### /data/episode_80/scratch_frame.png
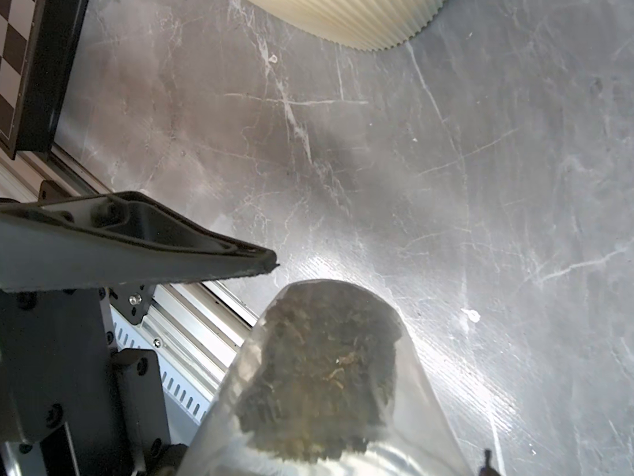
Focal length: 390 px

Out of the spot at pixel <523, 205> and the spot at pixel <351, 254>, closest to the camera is the spot at pixel <523, 205>.
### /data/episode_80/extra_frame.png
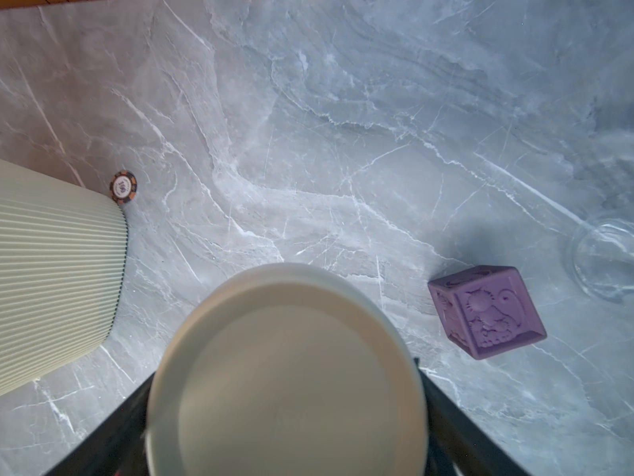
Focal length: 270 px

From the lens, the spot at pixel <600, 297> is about 276mm away.
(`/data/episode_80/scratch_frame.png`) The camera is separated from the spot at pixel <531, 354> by 270mm.
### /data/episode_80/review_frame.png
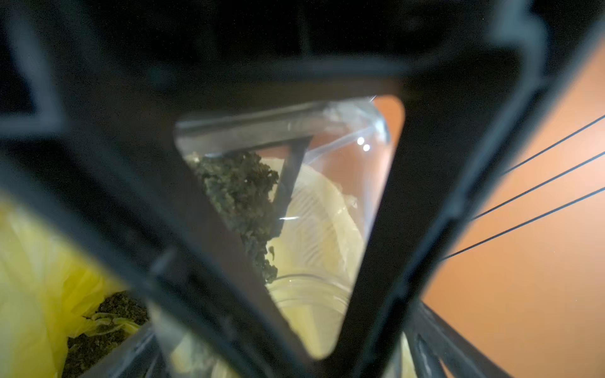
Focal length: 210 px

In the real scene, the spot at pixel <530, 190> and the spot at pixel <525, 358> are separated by 226mm, point to point.
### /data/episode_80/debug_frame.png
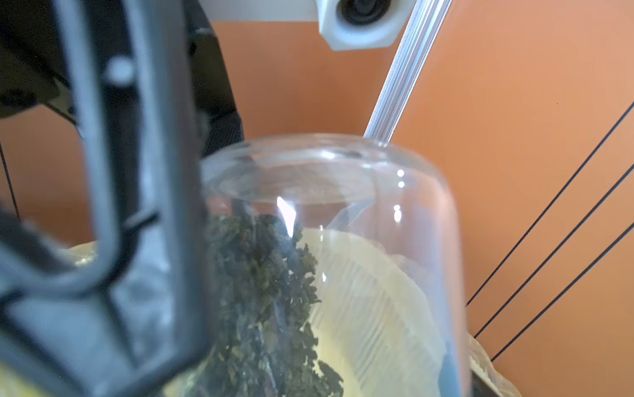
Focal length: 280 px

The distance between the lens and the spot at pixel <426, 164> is 537mm.
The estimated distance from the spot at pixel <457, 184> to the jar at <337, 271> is 495mm.
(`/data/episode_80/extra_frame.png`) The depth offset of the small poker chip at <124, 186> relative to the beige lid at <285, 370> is 248mm.
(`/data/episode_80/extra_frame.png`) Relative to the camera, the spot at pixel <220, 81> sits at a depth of 322mm.
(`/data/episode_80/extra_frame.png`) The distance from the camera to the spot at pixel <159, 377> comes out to 72mm.
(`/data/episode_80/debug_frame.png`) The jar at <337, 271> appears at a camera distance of 71mm.
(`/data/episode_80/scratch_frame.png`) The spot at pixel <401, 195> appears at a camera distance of 299mm.
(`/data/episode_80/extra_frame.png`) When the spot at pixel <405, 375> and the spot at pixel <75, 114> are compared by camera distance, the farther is the spot at pixel <75, 114>.
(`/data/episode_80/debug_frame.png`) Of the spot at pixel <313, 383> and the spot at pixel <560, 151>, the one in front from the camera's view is the spot at pixel <313, 383>.
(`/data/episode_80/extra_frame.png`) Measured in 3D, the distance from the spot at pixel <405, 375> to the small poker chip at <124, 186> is 384mm.
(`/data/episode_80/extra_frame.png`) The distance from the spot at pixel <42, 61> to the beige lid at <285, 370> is 565mm.
